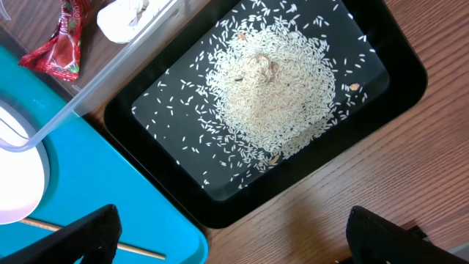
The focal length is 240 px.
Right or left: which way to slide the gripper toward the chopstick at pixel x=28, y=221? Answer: Left
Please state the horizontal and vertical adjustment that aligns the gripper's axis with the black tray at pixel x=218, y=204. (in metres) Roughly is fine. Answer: Left 0.02 m, down 0.14 m
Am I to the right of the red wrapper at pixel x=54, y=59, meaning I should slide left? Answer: Yes
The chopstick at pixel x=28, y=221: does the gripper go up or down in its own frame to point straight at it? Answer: Down
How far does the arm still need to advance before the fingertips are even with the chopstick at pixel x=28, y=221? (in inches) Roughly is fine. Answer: About 7 in
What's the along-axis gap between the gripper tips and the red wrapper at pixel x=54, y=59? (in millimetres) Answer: About 188 mm
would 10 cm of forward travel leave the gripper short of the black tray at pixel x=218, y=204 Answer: Yes
